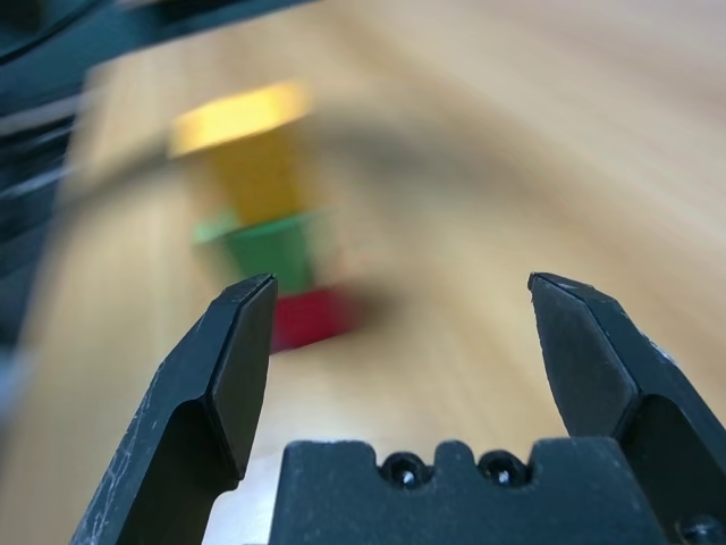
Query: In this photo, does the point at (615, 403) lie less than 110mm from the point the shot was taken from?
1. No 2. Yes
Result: 2
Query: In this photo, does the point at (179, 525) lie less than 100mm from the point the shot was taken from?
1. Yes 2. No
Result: 1
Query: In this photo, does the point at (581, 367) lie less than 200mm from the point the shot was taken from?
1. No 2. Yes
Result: 2
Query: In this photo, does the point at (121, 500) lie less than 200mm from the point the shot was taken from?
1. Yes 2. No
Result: 1
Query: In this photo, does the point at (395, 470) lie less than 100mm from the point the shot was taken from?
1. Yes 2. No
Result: 1
